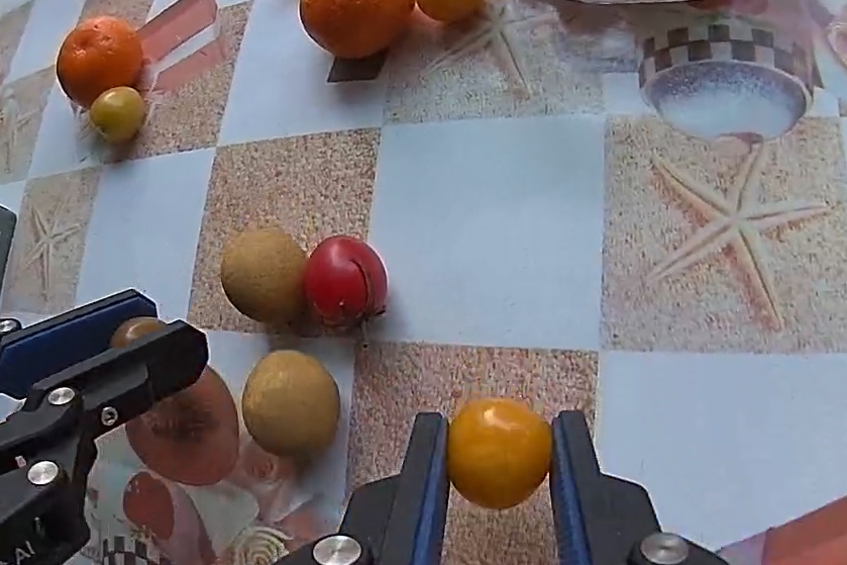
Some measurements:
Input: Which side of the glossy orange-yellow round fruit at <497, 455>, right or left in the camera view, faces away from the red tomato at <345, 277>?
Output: right
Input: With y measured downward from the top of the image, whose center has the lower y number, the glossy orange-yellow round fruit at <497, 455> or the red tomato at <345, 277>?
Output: the red tomato
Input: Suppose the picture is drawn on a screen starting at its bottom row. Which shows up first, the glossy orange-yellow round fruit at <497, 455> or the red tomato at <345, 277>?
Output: the glossy orange-yellow round fruit
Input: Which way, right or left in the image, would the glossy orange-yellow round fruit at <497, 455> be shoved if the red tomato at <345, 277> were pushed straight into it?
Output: right
